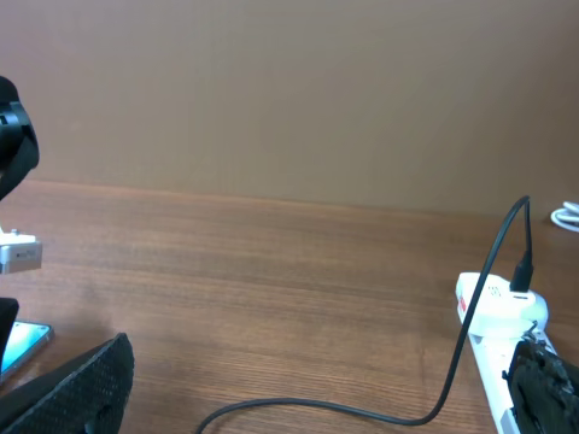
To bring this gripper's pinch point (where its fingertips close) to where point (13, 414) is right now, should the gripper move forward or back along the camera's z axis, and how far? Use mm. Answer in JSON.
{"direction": "back", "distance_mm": 31}

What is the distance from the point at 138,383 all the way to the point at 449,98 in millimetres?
513

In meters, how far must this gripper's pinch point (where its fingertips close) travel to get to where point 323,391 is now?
0.239

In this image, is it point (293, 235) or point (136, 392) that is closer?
point (136, 392)

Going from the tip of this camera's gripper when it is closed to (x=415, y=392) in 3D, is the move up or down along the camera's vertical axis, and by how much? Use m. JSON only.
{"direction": "down", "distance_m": 0.106}

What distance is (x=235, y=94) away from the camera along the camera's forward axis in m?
0.591

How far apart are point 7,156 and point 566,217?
682mm

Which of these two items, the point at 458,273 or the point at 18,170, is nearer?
the point at 18,170

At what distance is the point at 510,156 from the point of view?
1.846ft

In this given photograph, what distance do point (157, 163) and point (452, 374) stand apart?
542 millimetres

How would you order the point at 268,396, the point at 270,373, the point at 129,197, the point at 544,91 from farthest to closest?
1. the point at 129,197
2. the point at 544,91
3. the point at 270,373
4. the point at 268,396

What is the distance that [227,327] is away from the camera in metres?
0.377

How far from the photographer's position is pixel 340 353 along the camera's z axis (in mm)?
345

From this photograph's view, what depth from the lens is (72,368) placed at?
78mm

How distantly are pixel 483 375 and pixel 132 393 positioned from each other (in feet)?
0.926

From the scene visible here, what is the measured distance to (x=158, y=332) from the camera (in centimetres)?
37.1

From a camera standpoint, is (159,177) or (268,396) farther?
(159,177)

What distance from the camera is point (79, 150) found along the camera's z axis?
0.677 metres

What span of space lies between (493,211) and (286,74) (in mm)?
390

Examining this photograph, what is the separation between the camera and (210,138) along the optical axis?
62.9 centimetres

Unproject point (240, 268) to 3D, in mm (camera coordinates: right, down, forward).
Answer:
(-56, 60, 468)

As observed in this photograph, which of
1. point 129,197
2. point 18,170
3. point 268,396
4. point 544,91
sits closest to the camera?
point 18,170

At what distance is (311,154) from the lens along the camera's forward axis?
2.013ft

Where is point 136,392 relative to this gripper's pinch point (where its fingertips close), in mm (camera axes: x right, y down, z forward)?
(-124, 100, 216)

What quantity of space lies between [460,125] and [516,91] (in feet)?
0.287

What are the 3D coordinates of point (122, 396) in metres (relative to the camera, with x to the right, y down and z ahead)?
(-0.039, 0.042, 0.095)

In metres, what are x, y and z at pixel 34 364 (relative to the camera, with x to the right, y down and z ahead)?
(-0.208, 0.121, 0.337)
